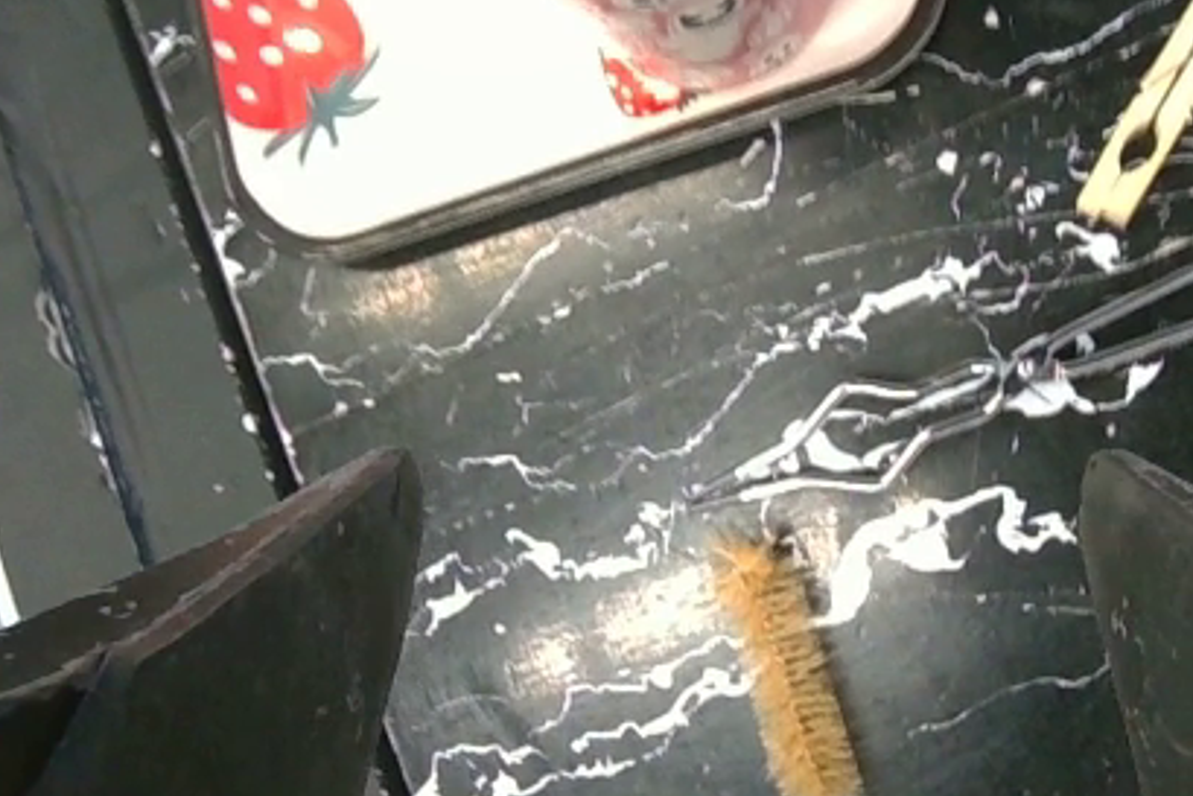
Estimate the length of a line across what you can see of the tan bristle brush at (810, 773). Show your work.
Real span ≈ 2.6 cm
Endpoints: (776, 784), (857, 760)
Span in the image = √((857 − 776)² + (784 − 760)²) = 84 px
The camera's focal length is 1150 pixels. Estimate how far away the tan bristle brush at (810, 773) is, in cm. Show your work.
Depth = focal length × real span / span in the image = 1150 × 2.6 / 84 = 35.6 cm
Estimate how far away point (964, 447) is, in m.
0.36
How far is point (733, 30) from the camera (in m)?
0.33
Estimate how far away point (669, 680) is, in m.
0.38
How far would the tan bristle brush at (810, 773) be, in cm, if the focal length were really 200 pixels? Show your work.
Depth = focal length × real span / span in the image = 200 × 2.6 / 84 = 6.2 cm
